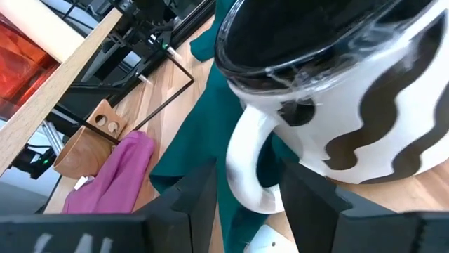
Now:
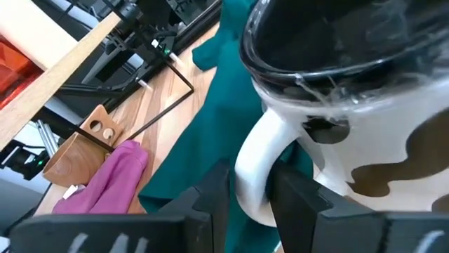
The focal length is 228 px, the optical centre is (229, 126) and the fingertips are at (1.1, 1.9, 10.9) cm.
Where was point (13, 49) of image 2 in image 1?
[30, 43]
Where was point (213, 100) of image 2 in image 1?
[212, 87]
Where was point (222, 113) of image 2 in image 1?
[221, 98]
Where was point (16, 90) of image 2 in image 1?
[38, 80]
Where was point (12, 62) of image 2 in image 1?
[33, 55]
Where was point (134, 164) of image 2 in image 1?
[142, 151]
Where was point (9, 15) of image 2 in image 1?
[24, 12]
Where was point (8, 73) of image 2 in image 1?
[29, 65]
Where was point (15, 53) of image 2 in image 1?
[33, 46]
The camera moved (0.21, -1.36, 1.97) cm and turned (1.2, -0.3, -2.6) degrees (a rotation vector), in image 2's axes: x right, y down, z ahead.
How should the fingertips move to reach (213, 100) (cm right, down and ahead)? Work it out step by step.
Same point in image 1: (212, 87)
Lens distortion: small
Corrected for the turn = (212, 87) rotated by (-1.2, 0.3, 2.6) degrees = (215, 91)
Shift in y = 91 - 100 = -9 px, too small to triangulate
Depth by eye ≈ 17.6 cm
Right of the camera = (x - centre x) * depth / focal length = (213 - 229) * 17.6 / 228 = -1.2 cm
Down from the camera = (y - centre y) * depth / focal length = (100 - 126) * 17.6 / 228 = -2.0 cm
Offset = (right, down, depth) - fingertips = (-1.2, -2.0, 17.6) - (1.1, 1.9, 10.9) = (-2.3, -3.9, 6.7) cm
Would closing now pinch that exact spot? no
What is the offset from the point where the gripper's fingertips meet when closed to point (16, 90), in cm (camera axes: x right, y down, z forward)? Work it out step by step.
Same point in image 1: (38, 80)
Lens distortion: small
Corrected for the turn = (38, 80) rotated by (-1.2, 0.3, 2.6) degrees = (43, 77)
Shift in x = 43 - 16 = 27 px
Pixels from centre = 43 - 229 = -186 px
Depth = (focal length * move right - pixels from centre * move ahead) / shift = (228 * 0.21 - (-186) * 1.97) / 27 = (47.88 - (-366.42)) / 27 = 414.3 / 27 = 15.3 cm
Right of the camera ≈ -14.5 cm
Down from the camera ≈ -2.5 cm
Offset = (right, down, depth) - fingertips = (-14.5, -2.5, 15.3) - (1.1, 1.9, 10.9) = (-15.6, -4.4, 4.4) cm
Would closing now pinch that exact spot? no
